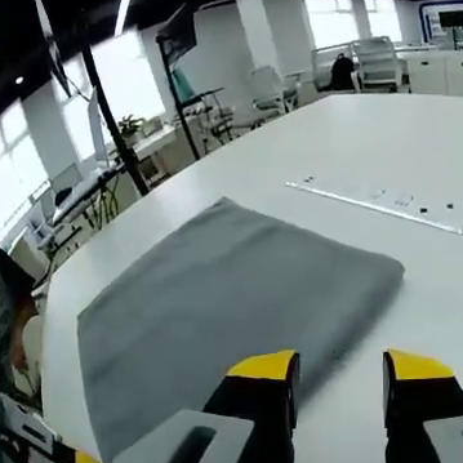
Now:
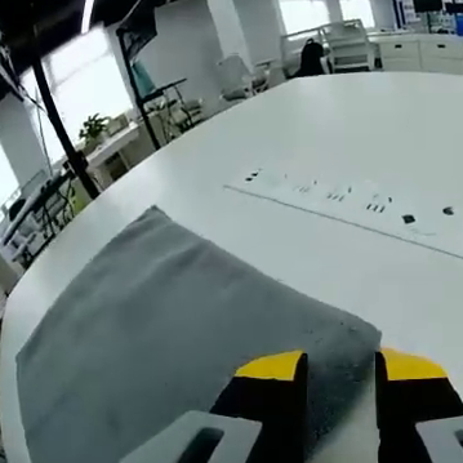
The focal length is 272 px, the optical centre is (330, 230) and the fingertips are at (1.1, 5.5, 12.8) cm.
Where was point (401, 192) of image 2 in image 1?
[422, 191]
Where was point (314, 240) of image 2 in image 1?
[360, 221]
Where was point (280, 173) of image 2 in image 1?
[331, 177]
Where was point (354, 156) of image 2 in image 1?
[386, 167]
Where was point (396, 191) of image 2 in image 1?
[418, 190]
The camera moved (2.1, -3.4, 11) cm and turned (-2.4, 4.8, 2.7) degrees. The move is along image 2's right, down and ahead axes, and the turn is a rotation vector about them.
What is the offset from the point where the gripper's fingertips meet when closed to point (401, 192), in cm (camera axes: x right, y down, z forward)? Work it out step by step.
In image 1: (422, 191)
Lens distortion: too large to triangulate
Depth by eye: about 23.9 cm
Right of the camera: about 6.4 cm
Down from the camera: about -3.4 cm
Offset = (right, down, depth) - fingertips = (6.4, -3.4, 23.9) - (1.1, 5.5, 12.8) = (5.3, -8.9, 11.1) cm
Would closing now pinch that exact spot? no
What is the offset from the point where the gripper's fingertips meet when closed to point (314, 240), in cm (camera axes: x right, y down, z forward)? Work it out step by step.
In image 1: (360, 221)
Lens distortion: small
Corrected for the turn = (360, 221) rotated by (2.4, -4.8, -2.7) degrees = (336, 209)
Disparity in y = 209 - 240 = -31 px
Pixels from centre = 209 - 230 = -21 px
Depth = (focal length * move down - pixels from centre * move ahead) / disparity = (272 * (-3.4) - (-21) * 11) / (-31) = (-924.8 - (-231)) / (-31) = -693.8 / (-31) = 22.4 cm
Right of the camera = (x - centre x) * depth / focal length = (314 - 330) * 22.4 / 272 = -1.3 cm
Down from the camera = (y - centre y) * depth / focal length = (240 - 230) * 22.4 / 272 = 0.8 cm
Offset = (right, down, depth) - fingertips = (-1.3, 0.8, 22.4) - (1.1, 5.5, 12.8) = (-2.4, -4.7, 9.6) cm
Would closing now pinch that exact spot? no
